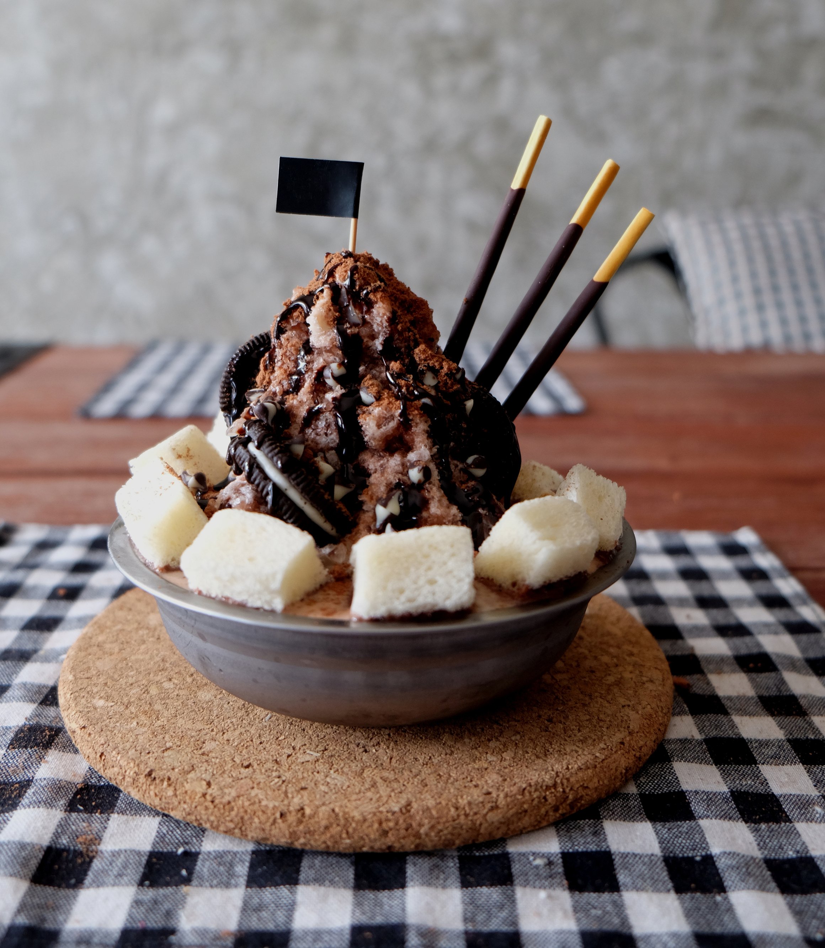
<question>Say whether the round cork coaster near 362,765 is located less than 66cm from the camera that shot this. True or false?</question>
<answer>True</answer>
